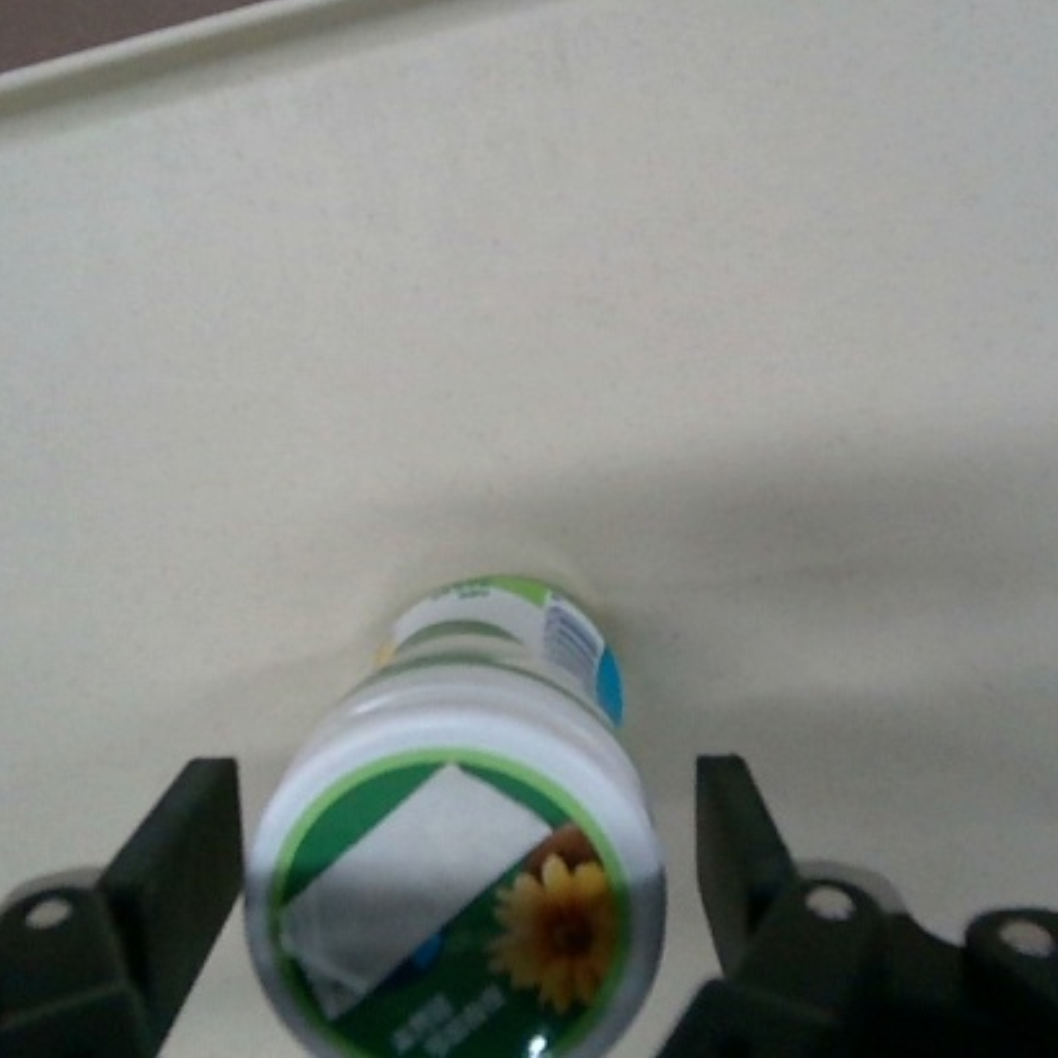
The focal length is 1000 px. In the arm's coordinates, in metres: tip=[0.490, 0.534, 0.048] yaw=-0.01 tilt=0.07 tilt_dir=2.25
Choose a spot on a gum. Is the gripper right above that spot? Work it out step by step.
Gum: pixel (460, 868)
Spot straight below the gripper: (470, 781)
Gap right in the picture ≈ 0.001 m
Gap up in the picture ≈ -0.001 m
Picture right, in the arm's axes = (cos(yaw), sin(yaw)) = (cos(-0.01), sin(-0.01)) = (1.000, -0.010)
Picture up, in the arm's axes = (-sin(yaw), cos(yaw)) = (0.010, 1.000)
Move = gap right × picture right + gap up × picture up = 0.001 × (1.000, -0.010) + (-0.001) × (0.010, 1.000) = (0.001, -0.001) m
Goal = tip + move = (0.490, 0.534) + (0.001, -0.001) = (0.491, 0.533) m
Length of the move = √(0.001² + (-0.001)²) = 0.001 m
Lined up (within 0.02 m)? 0.001 < 0.02, so yes
